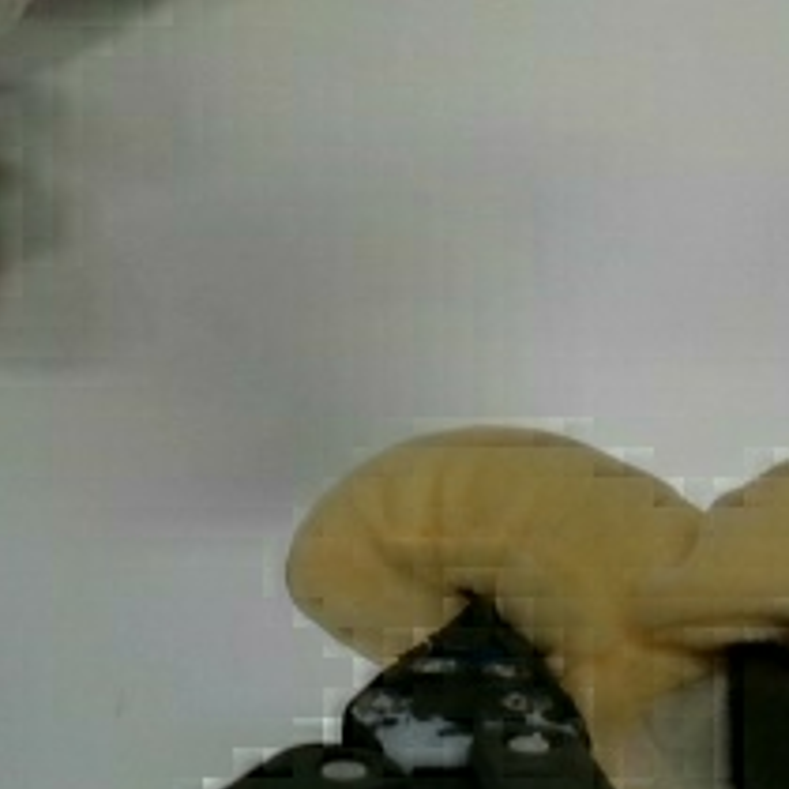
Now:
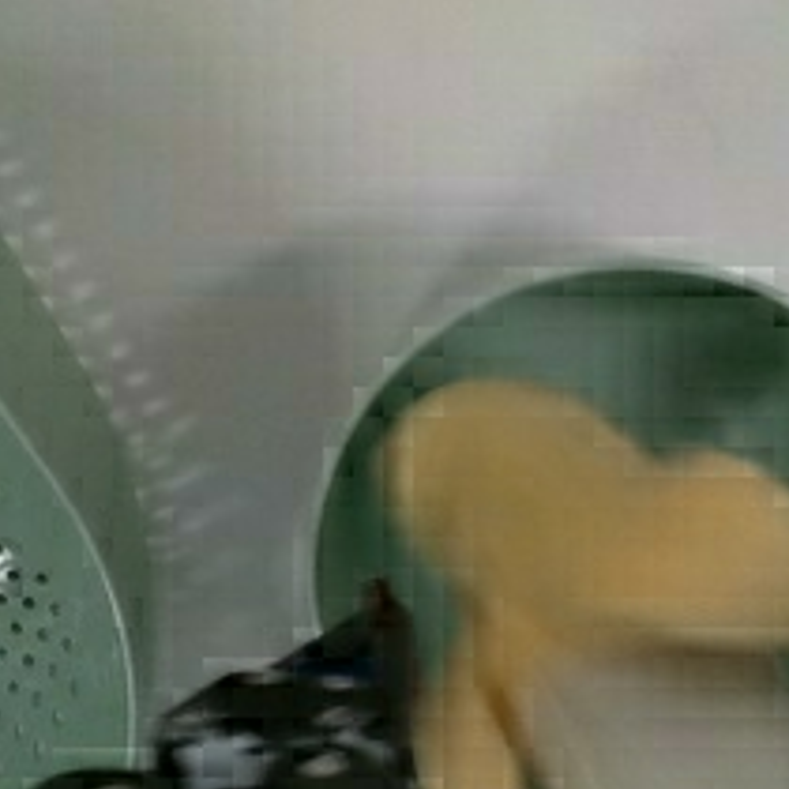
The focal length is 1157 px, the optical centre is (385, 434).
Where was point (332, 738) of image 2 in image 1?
on the gripper
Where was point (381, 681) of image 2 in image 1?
on the gripper
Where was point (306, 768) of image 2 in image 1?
on the gripper
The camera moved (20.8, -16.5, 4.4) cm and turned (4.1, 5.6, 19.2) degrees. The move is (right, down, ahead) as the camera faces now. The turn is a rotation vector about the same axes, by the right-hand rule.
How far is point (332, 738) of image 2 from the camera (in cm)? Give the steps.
Same point in image 1: it moves with the camera, so can't triangulate
Depth ≈ 11.4 cm
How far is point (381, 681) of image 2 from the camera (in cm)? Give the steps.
Same point in image 1: it moves with the camera, so can't triangulate
Depth ≈ 12.9 cm
